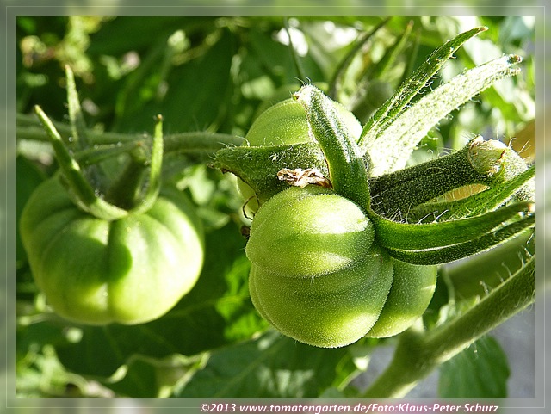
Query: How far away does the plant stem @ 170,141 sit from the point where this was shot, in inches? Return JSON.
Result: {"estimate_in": 10.5}
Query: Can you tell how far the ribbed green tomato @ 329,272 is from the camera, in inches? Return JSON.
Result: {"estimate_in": 8.0}
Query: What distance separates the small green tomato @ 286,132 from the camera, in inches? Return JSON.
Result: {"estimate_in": 8.8}
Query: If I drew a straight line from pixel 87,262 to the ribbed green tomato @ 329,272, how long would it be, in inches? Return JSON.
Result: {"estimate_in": 3.7}
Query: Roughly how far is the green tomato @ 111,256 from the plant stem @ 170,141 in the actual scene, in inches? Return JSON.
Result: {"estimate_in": 1.4}
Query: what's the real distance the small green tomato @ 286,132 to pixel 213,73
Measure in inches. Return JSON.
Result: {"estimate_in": 5.3}
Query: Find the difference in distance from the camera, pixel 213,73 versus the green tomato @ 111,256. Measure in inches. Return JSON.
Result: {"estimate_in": 3.3}
